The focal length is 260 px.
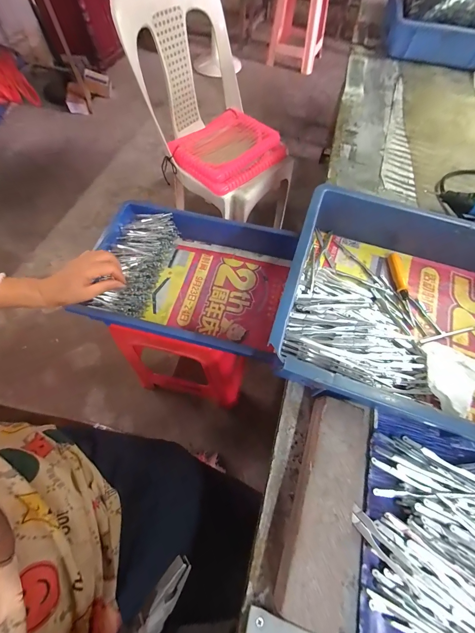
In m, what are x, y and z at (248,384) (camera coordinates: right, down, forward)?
(0.039, 0.252, 0.949)

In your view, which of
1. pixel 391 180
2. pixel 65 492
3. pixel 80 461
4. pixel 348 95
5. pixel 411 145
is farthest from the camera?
pixel 348 95

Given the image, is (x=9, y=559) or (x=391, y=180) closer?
(x=9, y=559)

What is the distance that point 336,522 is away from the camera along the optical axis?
0.769 feet

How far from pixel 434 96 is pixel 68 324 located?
1.357 m

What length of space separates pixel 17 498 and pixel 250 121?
3.851 feet

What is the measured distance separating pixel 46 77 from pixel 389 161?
2.464 m

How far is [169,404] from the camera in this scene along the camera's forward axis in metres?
0.976

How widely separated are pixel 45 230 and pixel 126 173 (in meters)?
0.637

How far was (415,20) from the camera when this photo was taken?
0.712 metres

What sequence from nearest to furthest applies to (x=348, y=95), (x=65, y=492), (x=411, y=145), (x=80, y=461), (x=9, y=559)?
(x=9, y=559), (x=65, y=492), (x=80, y=461), (x=411, y=145), (x=348, y=95)

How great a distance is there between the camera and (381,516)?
0.256 m

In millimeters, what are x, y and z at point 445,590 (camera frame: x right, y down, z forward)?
(184, 242, 228)

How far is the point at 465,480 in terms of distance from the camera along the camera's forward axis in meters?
0.274

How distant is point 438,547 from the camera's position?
23.6 centimetres

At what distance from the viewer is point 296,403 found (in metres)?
0.311

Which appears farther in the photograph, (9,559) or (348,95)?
(348,95)

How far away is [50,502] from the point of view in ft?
0.933

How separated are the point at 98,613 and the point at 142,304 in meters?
0.424

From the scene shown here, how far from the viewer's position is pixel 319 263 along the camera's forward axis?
0.394 metres

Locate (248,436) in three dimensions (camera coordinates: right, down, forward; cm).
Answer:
(3.6, 38.6, 83.0)

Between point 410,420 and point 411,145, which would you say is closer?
point 410,420

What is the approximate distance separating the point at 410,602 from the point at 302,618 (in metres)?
0.104
